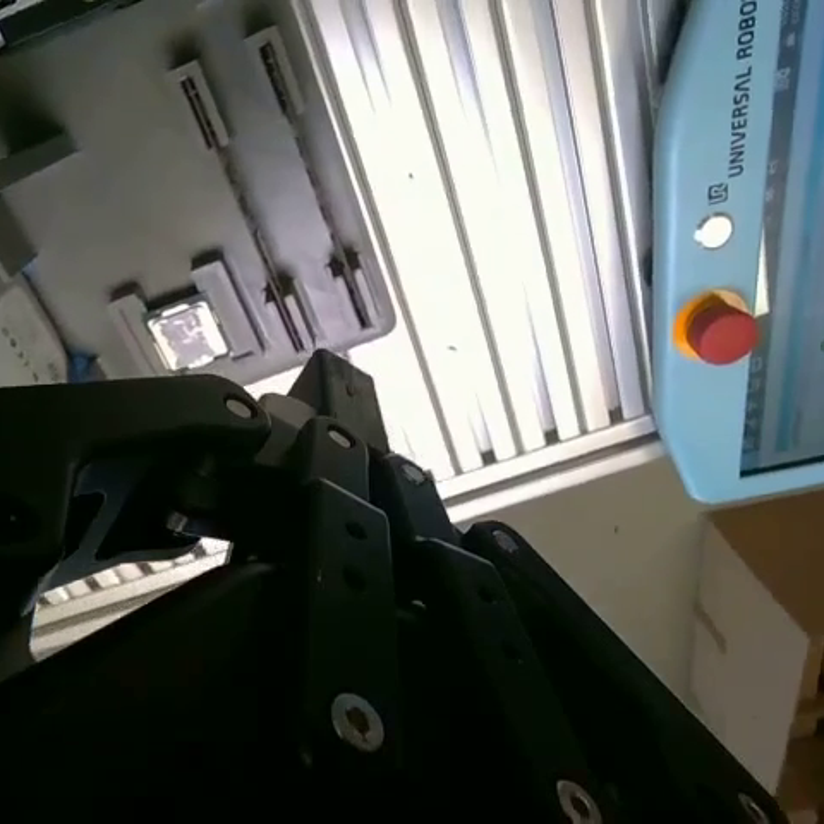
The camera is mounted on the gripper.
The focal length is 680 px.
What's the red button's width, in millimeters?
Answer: 32 mm
